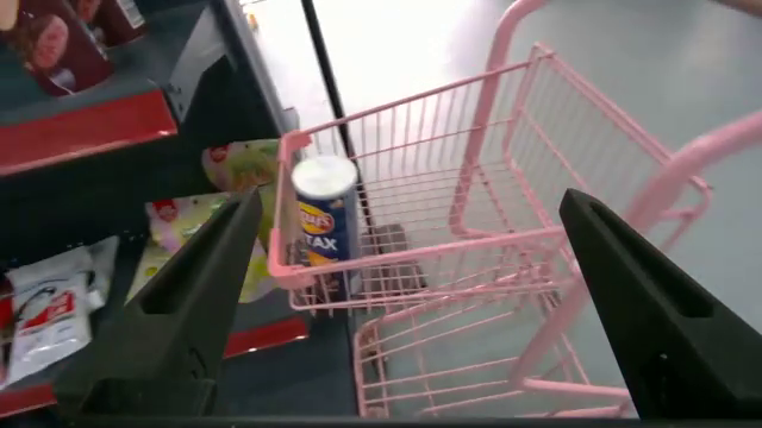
<question>Straight-line distance, the red can at <125, 23> to the red canister at <64, 60>? Use centimeters.</question>
<answer>13.4 centimeters.</answer>
<question>I want to know how far the red can at <125, 23> is from the camera. Use centimeters.</question>
<answer>46.4 centimeters.</answer>
<question>I'm curious how wide the white lid at <324, 176> is. Use centimeters.</question>
<answer>6.8 centimeters.</answer>
<question>What's the camera's distance to the red canister at <64, 60>? Use centimeters.</question>
<answer>36.2 centimeters.</answer>
